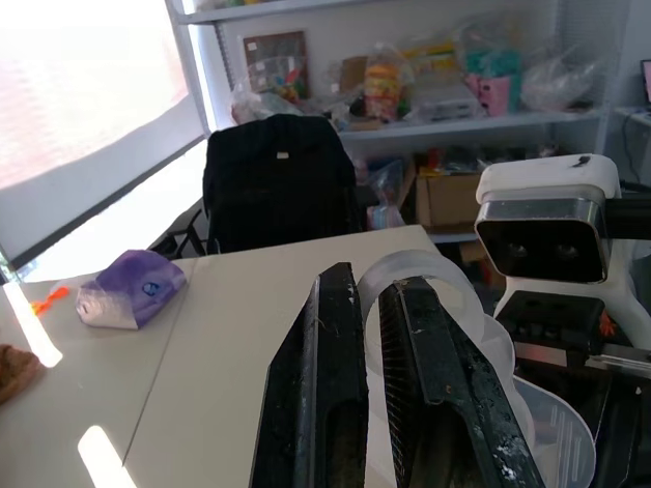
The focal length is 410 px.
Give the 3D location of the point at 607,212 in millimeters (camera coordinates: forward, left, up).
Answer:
(138, -97, 11)

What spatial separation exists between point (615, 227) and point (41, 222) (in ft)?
4.03

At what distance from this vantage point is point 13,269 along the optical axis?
3.123 feet

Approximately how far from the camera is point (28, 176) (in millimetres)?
1007

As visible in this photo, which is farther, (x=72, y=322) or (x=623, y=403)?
(x=72, y=322)

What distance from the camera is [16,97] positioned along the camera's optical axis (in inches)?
38.44

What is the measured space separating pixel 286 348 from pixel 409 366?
22 millimetres

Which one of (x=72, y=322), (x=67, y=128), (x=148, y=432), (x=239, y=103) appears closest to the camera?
(x=148, y=432)

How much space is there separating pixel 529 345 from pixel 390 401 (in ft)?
0.36

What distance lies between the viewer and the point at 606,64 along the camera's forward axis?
4.227 feet

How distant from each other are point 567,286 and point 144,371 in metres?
0.46

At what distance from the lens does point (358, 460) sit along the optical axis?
0.06 metres

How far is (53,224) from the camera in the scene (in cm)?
107.9

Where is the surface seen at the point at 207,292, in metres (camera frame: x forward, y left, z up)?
(0.612, 0.176, -0.073)

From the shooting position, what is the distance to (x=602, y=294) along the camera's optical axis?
0.529 ft

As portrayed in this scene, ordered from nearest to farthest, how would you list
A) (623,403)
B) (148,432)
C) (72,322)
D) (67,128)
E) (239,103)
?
(623,403)
(148,432)
(72,322)
(67,128)
(239,103)

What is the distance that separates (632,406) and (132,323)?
54.2cm

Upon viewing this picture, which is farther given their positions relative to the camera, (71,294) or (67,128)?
(67,128)

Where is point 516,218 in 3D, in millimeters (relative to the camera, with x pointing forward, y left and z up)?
(146, -69, 9)

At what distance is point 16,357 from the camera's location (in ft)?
1.60

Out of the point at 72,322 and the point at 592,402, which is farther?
the point at 72,322

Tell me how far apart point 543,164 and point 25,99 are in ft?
4.04

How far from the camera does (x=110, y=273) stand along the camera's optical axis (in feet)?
1.82
